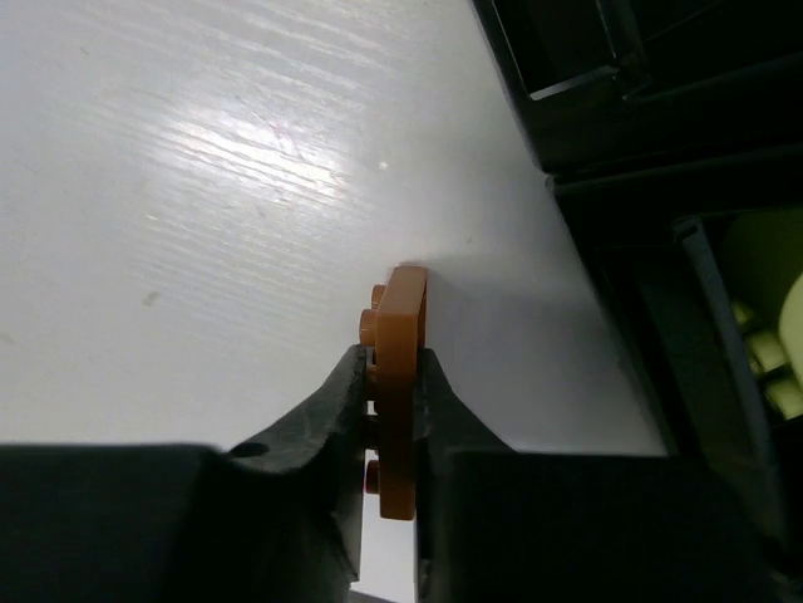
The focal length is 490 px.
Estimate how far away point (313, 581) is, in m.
0.072
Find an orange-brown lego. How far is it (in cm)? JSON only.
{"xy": [394, 323], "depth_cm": 11.0}
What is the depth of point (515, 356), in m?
0.144
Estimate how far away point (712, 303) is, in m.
0.089
